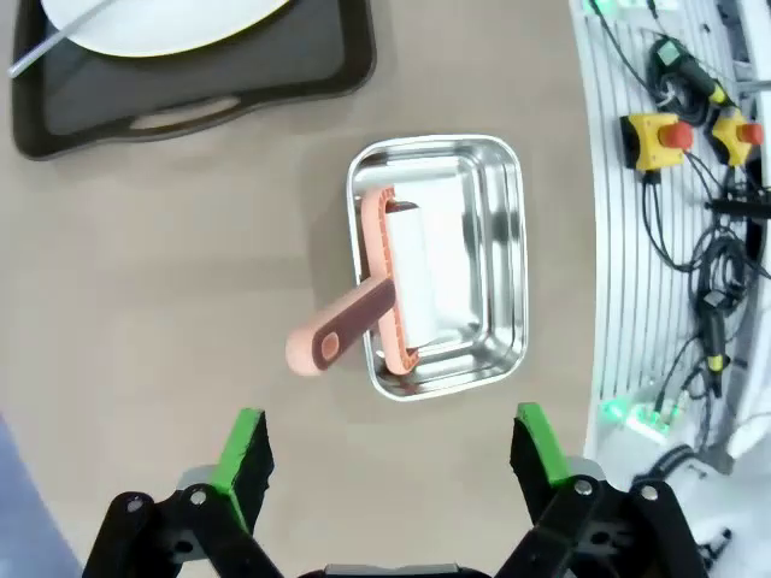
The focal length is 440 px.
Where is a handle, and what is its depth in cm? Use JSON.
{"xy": [317, 343], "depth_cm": 19.8}
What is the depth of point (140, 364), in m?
0.318
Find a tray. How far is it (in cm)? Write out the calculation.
Pixel: (461, 177)
Edge pixels: (428, 137), (454, 392)
Apparent size = √((454 - 428)² + (392 - 137)²) = 256 px
True size ≈ 18.7 cm
Distance from the camera = focal length × true size / apparent size = 440 × 18.7 / 256 = 32.1 cm
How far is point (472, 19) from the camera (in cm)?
32.1
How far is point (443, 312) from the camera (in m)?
0.370
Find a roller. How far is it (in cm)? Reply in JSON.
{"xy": [394, 300], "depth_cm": 29.4}
